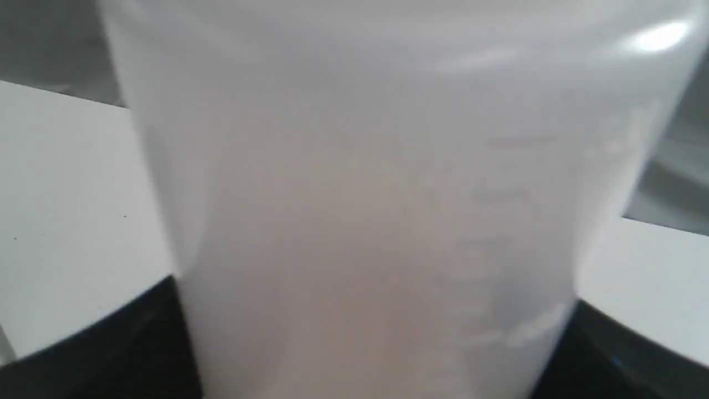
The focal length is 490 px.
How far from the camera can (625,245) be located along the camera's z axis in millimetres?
492

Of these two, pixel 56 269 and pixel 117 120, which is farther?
pixel 117 120

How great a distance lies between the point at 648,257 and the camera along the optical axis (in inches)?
18.93

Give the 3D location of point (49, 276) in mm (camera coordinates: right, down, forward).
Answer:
(-252, 74, 411)

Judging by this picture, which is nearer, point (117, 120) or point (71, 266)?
point (71, 266)

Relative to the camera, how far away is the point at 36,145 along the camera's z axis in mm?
531

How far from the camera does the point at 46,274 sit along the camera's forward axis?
0.412m

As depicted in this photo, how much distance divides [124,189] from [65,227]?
64mm

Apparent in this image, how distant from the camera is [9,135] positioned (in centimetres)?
54.0

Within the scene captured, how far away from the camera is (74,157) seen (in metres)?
0.522

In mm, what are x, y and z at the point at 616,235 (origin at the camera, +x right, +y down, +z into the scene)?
(263, 49, 502)

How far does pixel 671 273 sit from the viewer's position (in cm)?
46.8

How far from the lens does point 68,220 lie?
0.457 m

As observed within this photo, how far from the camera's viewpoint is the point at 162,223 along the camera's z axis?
455 mm

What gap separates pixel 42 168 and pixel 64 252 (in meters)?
0.126

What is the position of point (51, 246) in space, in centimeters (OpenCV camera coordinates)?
(-26.4, 5.2, 43.4)

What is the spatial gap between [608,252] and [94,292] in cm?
46.4

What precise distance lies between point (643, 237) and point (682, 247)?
0.123ft

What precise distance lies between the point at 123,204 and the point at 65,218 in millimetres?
50

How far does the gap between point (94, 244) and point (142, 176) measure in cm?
9.6
